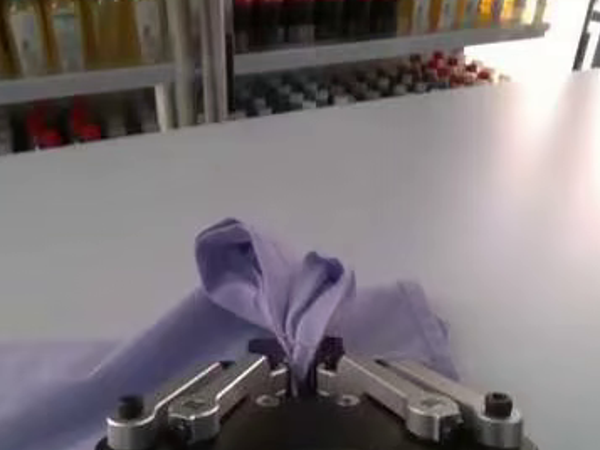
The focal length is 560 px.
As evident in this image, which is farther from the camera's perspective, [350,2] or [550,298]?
[350,2]

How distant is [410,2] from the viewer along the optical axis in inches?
49.26

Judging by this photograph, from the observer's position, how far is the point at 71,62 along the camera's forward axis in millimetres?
976

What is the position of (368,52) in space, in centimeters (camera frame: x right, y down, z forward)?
(15.1, -38.2, 123.5)

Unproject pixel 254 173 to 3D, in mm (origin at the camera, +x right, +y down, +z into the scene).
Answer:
(-41, -46, 495)

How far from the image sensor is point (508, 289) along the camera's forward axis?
37.4 centimetres

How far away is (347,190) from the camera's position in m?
0.48

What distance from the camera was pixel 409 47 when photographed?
1278mm

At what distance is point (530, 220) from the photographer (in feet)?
1.48

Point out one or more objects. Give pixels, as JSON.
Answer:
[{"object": "fabric", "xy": [279, 289]}]

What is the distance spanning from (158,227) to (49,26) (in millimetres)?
718

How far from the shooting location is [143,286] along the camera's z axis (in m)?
0.35

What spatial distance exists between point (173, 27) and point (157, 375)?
86.8 centimetres

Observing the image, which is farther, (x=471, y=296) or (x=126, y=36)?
(x=126, y=36)

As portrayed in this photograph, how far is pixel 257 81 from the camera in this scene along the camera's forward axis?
1350 millimetres

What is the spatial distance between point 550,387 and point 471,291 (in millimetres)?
82

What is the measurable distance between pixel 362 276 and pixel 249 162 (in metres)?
0.19
